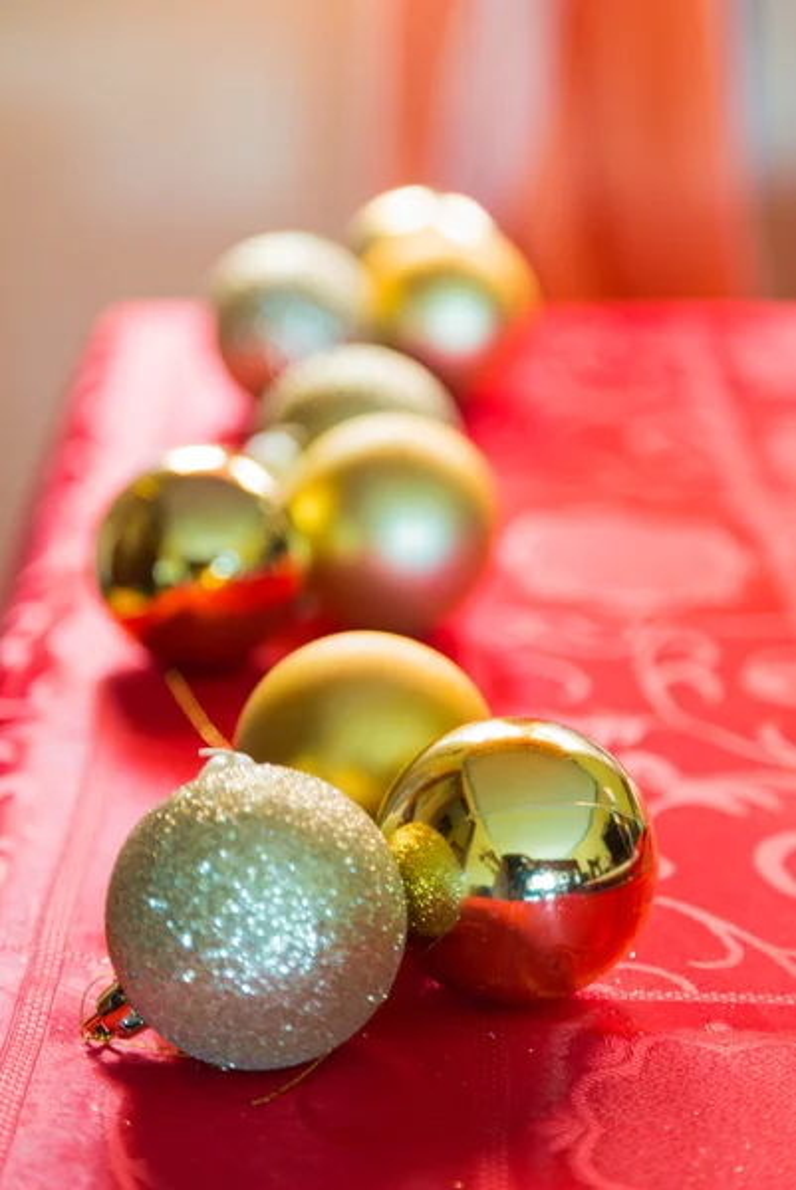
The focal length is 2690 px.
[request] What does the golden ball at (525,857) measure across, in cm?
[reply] about 5.9 centimetres
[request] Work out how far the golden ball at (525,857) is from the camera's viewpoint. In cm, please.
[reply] about 55.6 centimetres
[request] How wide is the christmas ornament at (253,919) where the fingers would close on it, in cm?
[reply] about 5.9 centimetres
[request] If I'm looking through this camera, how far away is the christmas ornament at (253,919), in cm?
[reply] about 52.7 centimetres
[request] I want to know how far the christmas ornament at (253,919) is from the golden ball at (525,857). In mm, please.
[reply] about 63 millimetres
